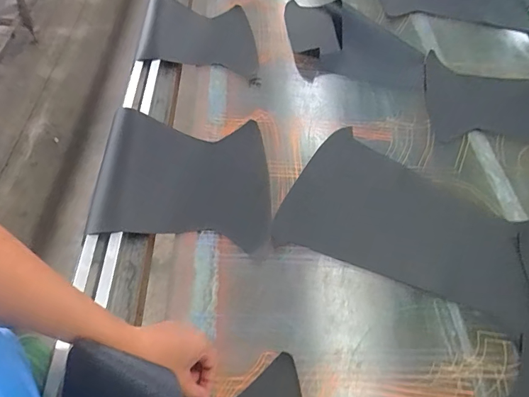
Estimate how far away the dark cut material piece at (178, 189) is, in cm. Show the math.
Endpoints: (98, 171), (270, 191)
True span ~ 33.4 cm
Apparent span = sqrt((270 - 98)**2 + (191 - 171)**2) = 173 px
Focal length ~ 410 px
Distance = focal length * true span / apparent span = 410 * 33.4 / 173 = 79.2 cm
